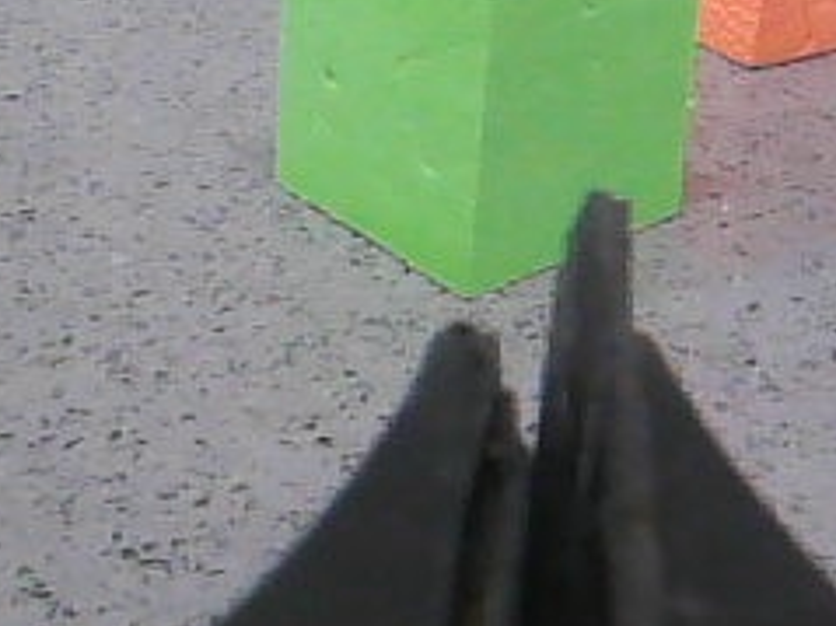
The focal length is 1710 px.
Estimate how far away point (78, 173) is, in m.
0.355
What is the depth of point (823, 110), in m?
0.417
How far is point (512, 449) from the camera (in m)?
0.115
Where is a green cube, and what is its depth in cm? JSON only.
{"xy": [484, 26], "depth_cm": 30.0}
